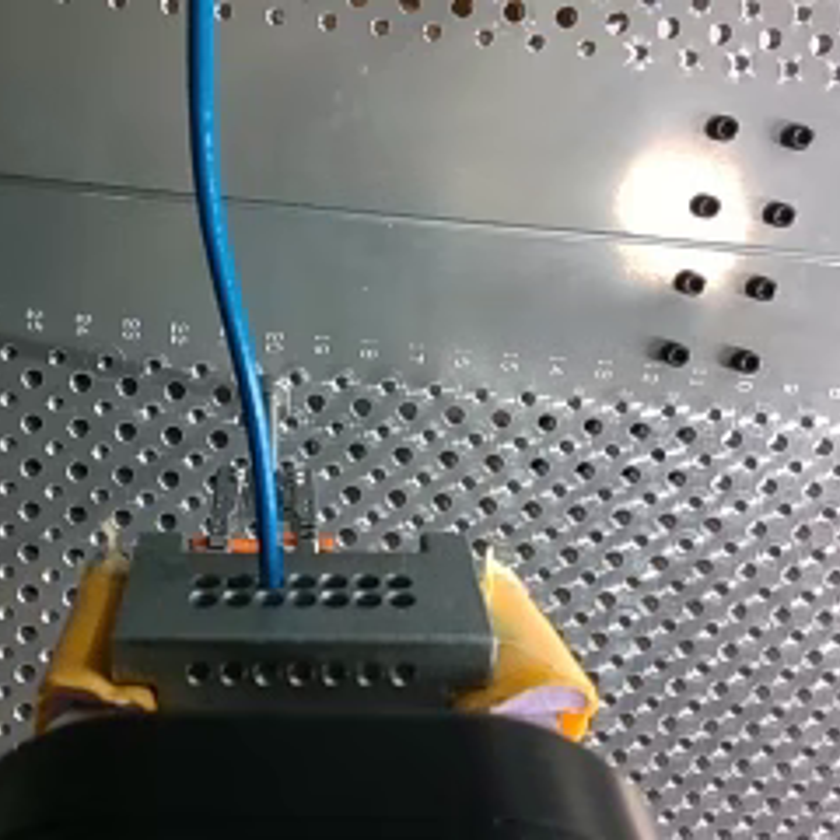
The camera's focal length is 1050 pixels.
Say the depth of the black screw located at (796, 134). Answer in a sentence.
The distance between the lens and the black screw located at (796, 134) is 41.2 centimeters.
